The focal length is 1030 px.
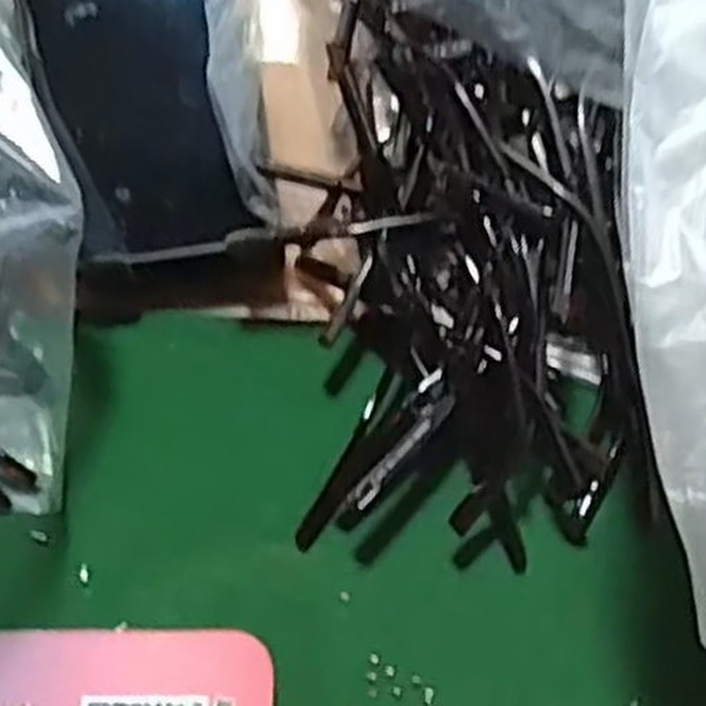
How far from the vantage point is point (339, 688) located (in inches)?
11.96

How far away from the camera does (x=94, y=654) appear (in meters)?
0.312

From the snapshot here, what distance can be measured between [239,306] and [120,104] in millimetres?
76

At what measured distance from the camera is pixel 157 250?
0.359 m

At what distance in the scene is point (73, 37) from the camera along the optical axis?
0.372m

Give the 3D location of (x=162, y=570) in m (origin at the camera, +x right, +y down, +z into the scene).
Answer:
(-0.062, 0.071, 0.327)

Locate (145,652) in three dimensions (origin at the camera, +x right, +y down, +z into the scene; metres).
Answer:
(-0.065, 0.094, 0.311)

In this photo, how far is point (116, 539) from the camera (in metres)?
0.333

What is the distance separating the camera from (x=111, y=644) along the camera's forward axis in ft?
1.031

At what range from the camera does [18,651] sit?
315 millimetres

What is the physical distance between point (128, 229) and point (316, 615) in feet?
0.475

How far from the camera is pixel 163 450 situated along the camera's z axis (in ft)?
1.139

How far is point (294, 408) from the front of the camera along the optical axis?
1.160 ft

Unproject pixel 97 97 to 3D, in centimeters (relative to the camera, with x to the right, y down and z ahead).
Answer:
(-8.6, -8.2, 36.9)

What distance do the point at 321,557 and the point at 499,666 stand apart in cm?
6.7
